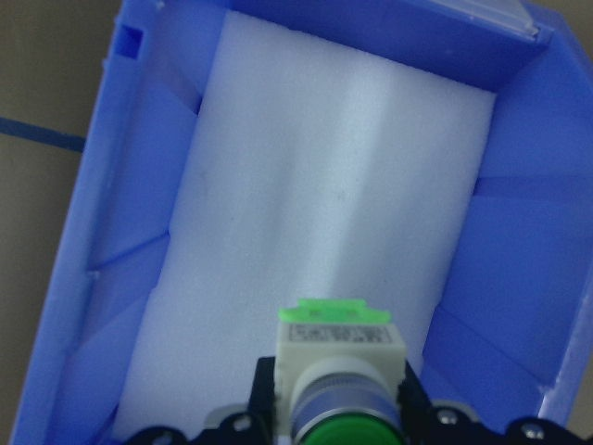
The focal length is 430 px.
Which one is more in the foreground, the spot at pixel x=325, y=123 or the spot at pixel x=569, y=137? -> the spot at pixel x=569, y=137
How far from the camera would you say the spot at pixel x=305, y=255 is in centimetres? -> 25.3 cm
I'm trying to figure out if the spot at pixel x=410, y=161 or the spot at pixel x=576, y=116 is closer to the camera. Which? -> the spot at pixel x=576, y=116
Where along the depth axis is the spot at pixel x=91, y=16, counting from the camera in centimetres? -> 23.4 cm
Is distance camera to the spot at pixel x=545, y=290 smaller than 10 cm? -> no
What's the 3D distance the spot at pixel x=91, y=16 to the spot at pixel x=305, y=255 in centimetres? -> 17.8 cm
